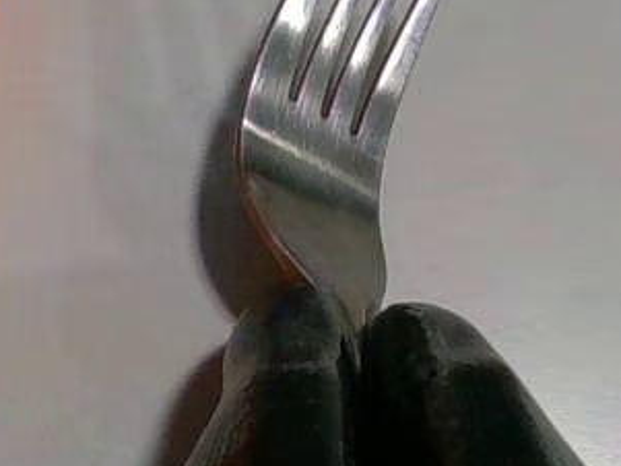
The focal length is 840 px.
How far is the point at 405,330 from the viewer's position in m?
0.085

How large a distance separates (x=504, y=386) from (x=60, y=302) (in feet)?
0.197

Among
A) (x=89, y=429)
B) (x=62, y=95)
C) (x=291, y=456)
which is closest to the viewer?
(x=291, y=456)

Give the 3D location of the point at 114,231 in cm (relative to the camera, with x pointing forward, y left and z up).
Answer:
(11.3, 2.6, 0.0)

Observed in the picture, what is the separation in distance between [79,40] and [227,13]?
0.076ft

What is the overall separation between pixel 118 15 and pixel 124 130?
0.84 inches

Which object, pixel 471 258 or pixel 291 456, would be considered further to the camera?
pixel 471 258

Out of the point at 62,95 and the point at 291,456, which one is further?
the point at 62,95

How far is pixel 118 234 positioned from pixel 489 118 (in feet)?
0.195

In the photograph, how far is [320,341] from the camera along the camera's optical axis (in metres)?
0.080

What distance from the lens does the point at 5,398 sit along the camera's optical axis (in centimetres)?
10.0

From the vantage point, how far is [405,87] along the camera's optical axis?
5.09 inches

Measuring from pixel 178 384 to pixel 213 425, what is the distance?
0.032 metres

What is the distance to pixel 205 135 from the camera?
0.398 feet

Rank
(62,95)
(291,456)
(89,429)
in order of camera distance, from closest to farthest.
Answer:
(291,456) < (89,429) < (62,95)

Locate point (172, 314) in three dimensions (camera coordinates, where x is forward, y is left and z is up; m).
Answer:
(0.108, 0.018, -0.011)

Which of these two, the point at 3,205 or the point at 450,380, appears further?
the point at 3,205

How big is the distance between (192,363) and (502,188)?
2.13 inches

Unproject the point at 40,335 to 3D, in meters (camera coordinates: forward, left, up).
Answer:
(0.105, 0.034, -0.013)

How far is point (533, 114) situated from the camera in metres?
0.134

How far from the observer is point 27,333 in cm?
10.5

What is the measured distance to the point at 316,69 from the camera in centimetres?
12.3

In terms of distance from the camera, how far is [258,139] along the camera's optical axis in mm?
113
